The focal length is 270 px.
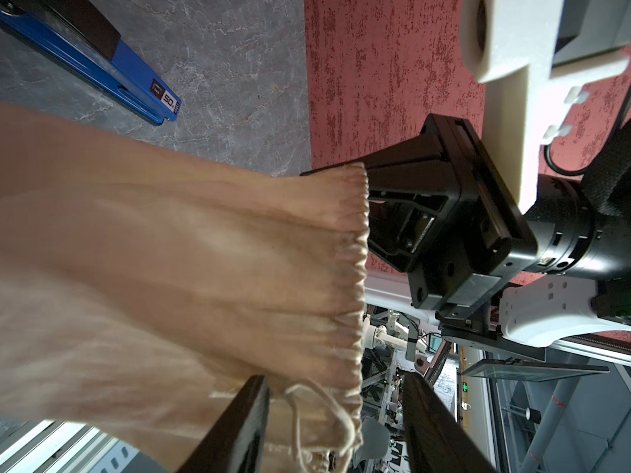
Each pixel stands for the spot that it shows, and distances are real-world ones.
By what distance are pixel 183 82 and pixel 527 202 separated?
38.8cm

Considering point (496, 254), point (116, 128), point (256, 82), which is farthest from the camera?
point (256, 82)

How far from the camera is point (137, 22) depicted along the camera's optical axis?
29.6cm

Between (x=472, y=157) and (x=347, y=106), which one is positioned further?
(x=347, y=106)

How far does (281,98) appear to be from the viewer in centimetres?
54.6

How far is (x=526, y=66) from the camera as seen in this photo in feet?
0.285

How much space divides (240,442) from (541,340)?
359 millimetres

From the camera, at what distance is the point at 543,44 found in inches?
3.19

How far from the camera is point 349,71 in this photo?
640mm

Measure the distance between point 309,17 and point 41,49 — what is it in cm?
56.2

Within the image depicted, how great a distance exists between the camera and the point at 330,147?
0.733 meters

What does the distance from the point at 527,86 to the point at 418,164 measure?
0.168ft

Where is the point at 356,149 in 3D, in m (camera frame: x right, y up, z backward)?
(0.109, 0.214, -0.705)

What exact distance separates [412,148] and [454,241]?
51 mm

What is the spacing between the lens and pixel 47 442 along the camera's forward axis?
0.918ft

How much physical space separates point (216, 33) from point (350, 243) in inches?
16.21

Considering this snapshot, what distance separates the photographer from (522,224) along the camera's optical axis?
111 mm

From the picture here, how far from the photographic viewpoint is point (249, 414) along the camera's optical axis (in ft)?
0.256

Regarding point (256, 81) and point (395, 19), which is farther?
point (395, 19)

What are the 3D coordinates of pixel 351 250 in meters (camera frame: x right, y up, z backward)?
(0.015, -0.005, -0.109)

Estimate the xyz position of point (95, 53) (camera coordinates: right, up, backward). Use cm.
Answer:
(-17.4, 13.6, -22.9)

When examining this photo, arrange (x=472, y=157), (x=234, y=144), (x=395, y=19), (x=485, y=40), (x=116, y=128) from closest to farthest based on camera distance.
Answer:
1. (x=485, y=40)
2. (x=472, y=157)
3. (x=116, y=128)
4. (x=234, y=144)
5. (x=395, y=19)

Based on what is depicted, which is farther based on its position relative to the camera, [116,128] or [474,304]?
[116,128]
